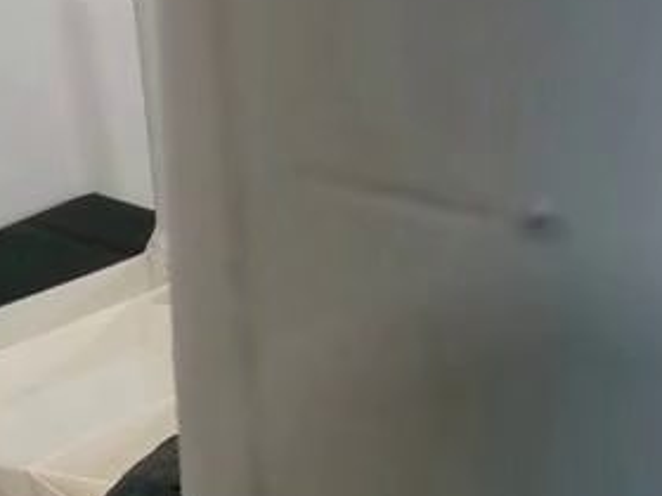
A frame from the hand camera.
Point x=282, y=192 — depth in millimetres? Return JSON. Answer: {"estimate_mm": 57}
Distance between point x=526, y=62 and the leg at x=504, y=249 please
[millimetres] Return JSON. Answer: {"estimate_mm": 10}
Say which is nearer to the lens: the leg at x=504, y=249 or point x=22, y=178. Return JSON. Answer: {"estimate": "leg at x=504, y=249"}
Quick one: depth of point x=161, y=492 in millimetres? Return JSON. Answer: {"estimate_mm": 75}
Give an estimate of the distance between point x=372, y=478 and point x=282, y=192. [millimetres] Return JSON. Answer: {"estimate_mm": 18}
